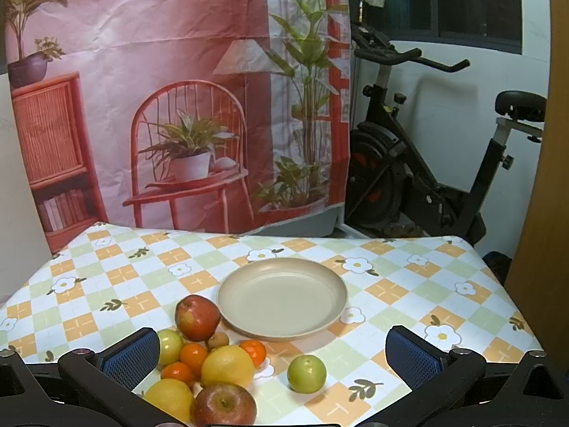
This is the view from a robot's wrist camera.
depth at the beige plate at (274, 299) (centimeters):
53.9
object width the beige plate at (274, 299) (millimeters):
195
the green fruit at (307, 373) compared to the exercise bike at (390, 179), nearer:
green fruit
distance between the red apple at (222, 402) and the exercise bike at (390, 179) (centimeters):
132.8
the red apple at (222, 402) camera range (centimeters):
31.6
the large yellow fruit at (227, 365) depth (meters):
0.368
